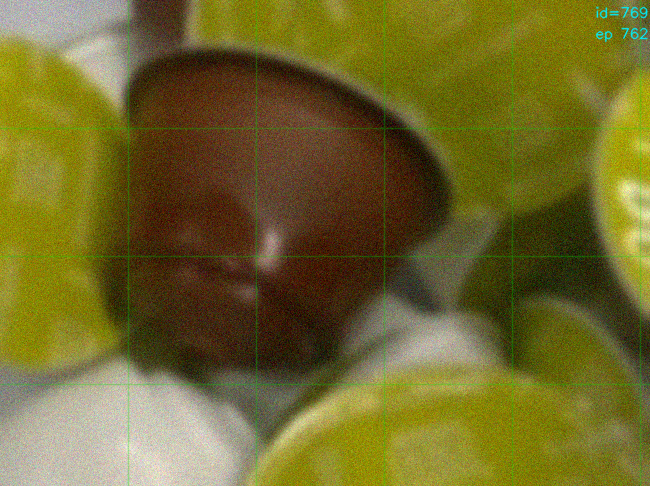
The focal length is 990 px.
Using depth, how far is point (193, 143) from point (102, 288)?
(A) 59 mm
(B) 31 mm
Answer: (B) 31 mm
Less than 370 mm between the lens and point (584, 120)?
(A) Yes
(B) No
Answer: (A) Yes
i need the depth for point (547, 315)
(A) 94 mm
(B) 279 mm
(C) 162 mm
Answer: (C) 162 mm
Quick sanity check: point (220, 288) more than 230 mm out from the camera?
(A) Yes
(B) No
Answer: (B) No
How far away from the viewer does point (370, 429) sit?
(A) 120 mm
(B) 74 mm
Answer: (A) 120 mm
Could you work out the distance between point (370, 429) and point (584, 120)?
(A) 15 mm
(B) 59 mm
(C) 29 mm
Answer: (B) 59 mm
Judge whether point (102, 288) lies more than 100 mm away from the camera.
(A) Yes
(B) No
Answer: (A) Yes
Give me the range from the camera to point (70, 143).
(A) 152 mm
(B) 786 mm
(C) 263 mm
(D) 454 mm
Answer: (A) 152 mm
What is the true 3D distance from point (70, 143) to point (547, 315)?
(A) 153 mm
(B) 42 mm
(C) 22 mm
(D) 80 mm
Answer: (D) 80 mm
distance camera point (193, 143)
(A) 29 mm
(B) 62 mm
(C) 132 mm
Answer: (C) 132 mm
